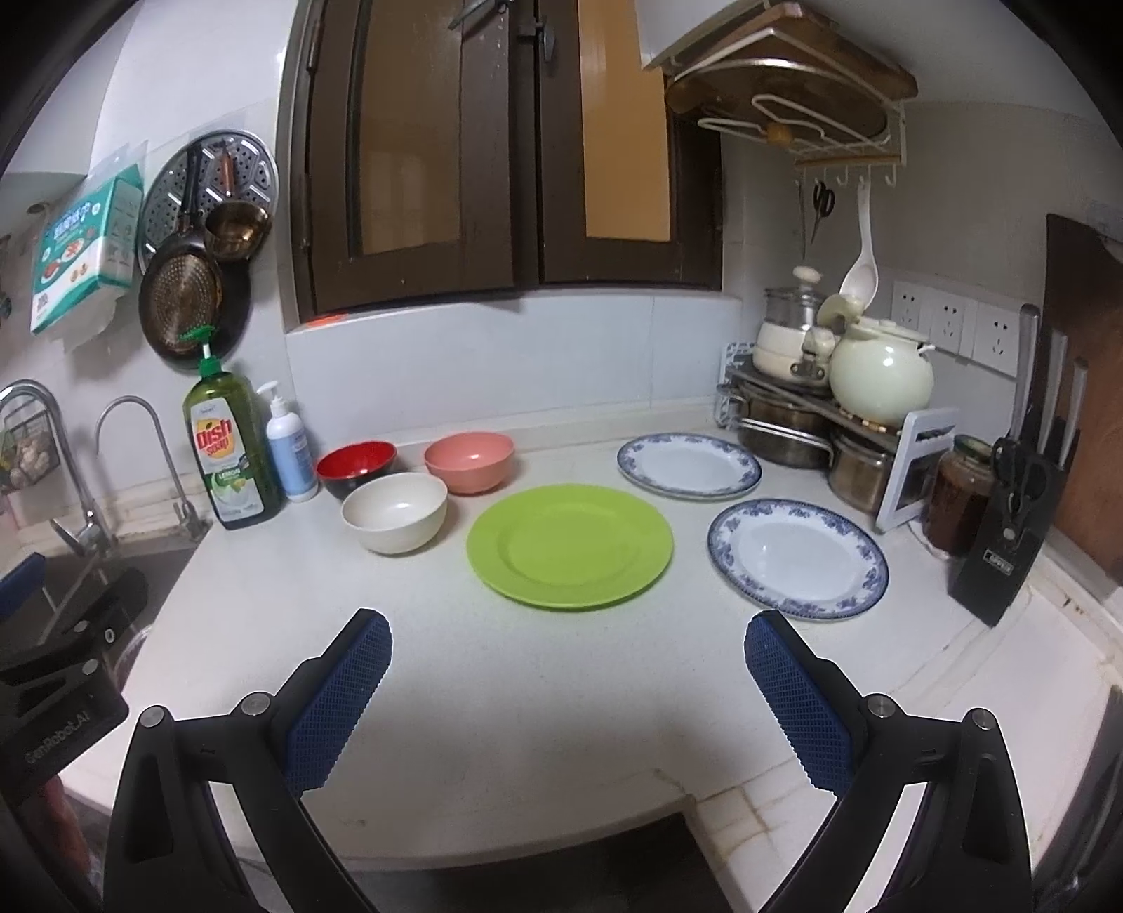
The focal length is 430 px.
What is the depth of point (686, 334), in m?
0.653
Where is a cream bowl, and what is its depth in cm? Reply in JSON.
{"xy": [394, 512], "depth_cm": 48.2}
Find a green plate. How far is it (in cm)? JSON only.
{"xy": [569, 546], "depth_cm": 44.0}
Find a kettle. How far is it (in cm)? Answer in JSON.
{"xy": [884, 372], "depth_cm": 38.0}
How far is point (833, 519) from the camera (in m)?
0.448
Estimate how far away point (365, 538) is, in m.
0.404
